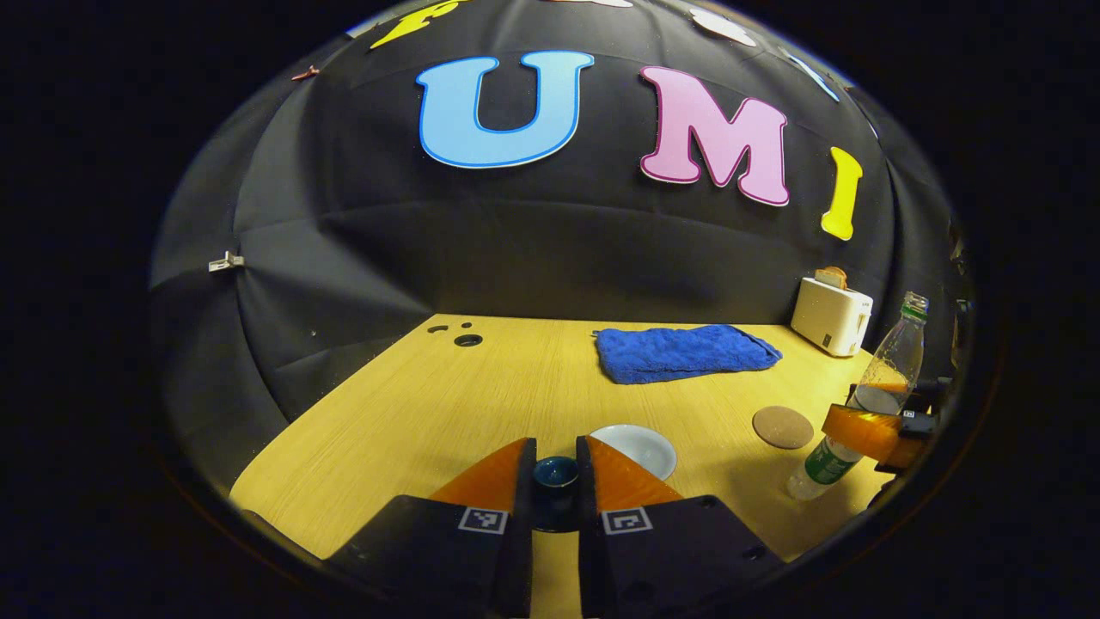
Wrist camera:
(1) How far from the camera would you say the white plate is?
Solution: Roughly 8.2 inches from the viewpoint.
